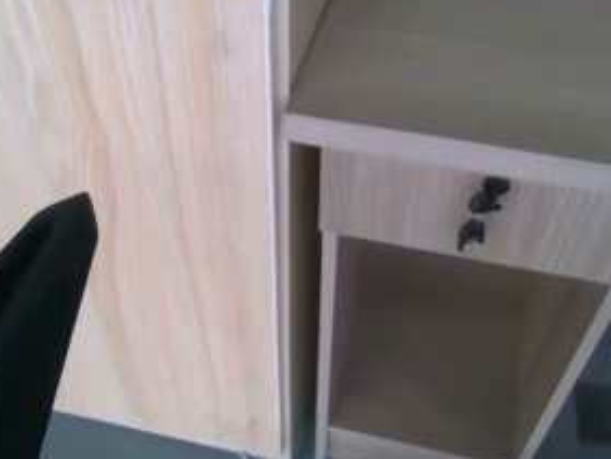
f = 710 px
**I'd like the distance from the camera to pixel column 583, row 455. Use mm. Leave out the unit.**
1023

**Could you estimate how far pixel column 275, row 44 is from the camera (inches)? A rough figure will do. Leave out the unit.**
20

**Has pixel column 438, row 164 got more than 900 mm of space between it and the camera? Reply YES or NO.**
NO.

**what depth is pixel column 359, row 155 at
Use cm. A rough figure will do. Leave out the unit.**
55

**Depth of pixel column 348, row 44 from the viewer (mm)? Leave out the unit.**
580

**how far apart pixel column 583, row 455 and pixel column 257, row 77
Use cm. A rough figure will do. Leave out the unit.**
80

